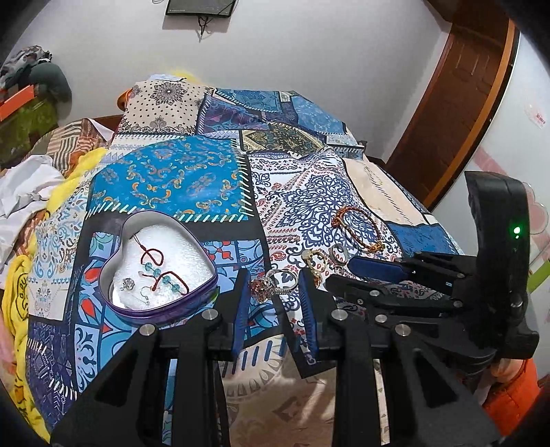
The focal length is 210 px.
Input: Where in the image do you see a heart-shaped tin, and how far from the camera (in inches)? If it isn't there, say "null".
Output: (x=156, y=265), 6.1 inches
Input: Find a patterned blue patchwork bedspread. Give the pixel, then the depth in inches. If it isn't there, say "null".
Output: (x=172, y=179), 10.1 inches
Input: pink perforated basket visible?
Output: no
